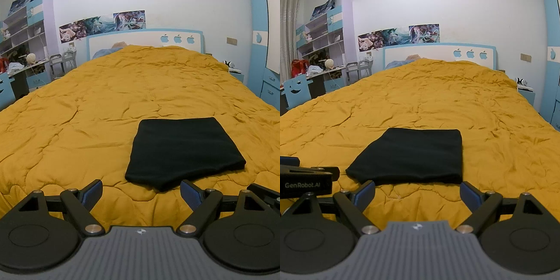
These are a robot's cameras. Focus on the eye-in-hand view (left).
How much more depth does the point at (173,35) have than the pants near (183,151)? Roughly is fine. Spell it out.
One hundred thirty-nine centimetres.

How much more depth does the point at (91,61) have than the mustard-yellow quilt near (75,120)? Roughly is fine. Spell it out.
Eighty-two centimetres.

How much more depth does the point at (107,116) have than the point at (253,127)? Roughly is fine. Spell it out.
Thirteen centimetres.

How much more depth does the point at (134,73) have than the point at (197,88)? Roughly is fine. Spell it out.
Thirty-nine centimetres.

How far would I have to move to get from the pants near (183,151) to the mustard-yellow quilt near (75,120) in a straight line? Roughly is fine. Spell it out.
Forty centimetres.

